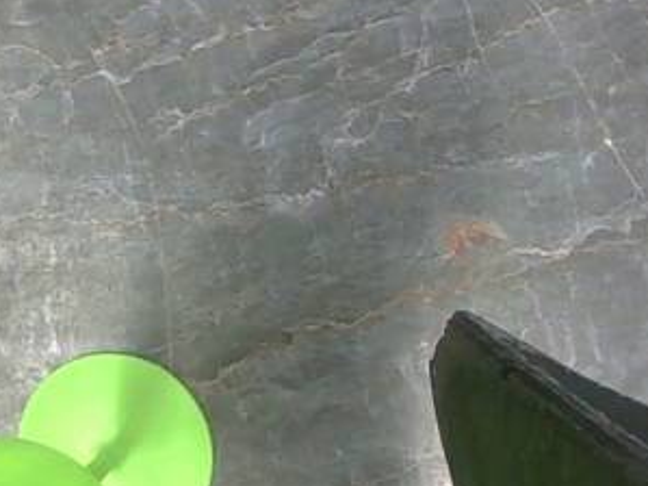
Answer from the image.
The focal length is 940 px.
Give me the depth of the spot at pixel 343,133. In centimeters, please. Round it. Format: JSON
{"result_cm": 33}
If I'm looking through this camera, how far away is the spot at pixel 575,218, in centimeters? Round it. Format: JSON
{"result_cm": 33}
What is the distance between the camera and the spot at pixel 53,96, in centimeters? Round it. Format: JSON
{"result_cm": 33}
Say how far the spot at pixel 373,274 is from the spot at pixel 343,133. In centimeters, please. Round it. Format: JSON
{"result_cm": 5}
